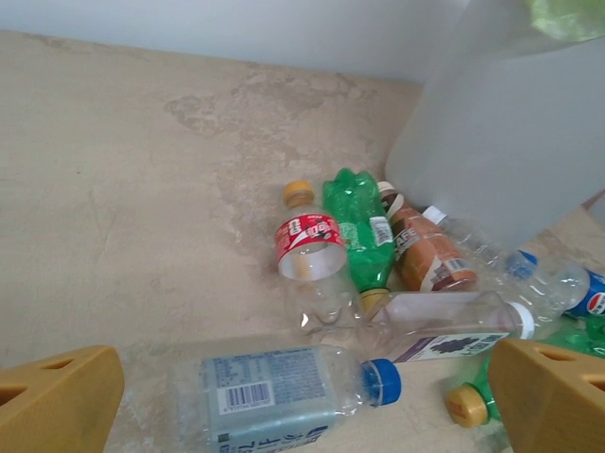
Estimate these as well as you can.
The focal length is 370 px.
To get the light green bag at (572, 21) out of the picture by the shortest sideways route, do I slide it left or right? Answer: Right.
Switching sharp focus from the pale blue label at (271, 400) to the green bottle at (352, 197), should the focus distance move farther or nearer? Answer: Farther.
Suppose the light green bag at (572, 21) moved straight down the image without any sideways drift. Would it end up in the right half of the frame? Answer: Yes.
